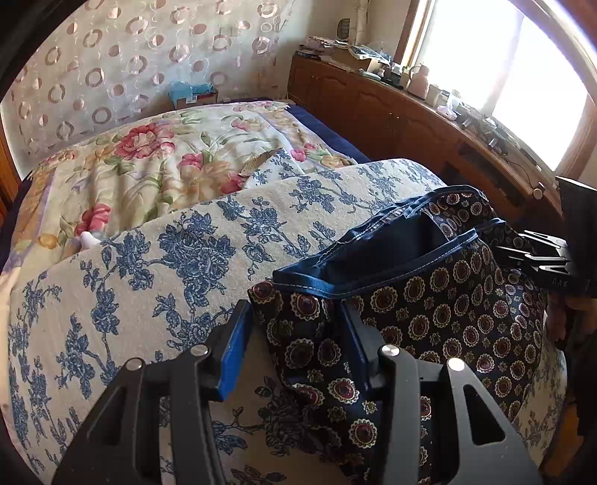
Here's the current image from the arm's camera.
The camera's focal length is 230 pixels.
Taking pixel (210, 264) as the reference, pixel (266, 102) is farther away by 0.920 m.
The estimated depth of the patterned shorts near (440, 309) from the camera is 0.119 m.
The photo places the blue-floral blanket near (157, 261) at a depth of 0.131 m.
